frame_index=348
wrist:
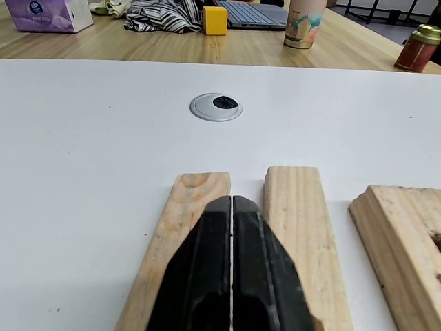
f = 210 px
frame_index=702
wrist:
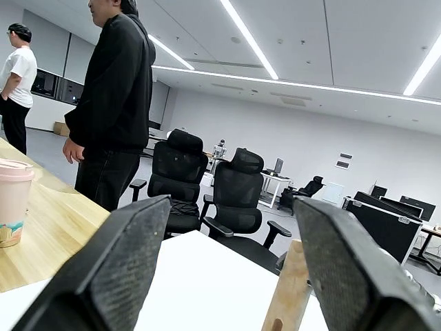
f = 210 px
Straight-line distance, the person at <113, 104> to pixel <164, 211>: 37.9 inches.
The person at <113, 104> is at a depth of 34.5 inches.
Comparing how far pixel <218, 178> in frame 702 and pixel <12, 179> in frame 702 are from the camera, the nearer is pixel <12, 179> in frame 702.
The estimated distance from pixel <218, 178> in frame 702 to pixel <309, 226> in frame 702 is 54.1 inches.
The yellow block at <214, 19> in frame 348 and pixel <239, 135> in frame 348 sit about 15.7 inches from each other.
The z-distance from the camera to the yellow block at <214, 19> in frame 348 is 18.2 inches.
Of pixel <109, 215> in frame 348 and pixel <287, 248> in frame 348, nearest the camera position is pixel <287, 248> in frame 348.
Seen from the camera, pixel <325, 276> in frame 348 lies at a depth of 4.2 inches.
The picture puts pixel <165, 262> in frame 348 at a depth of 4.3 inches.
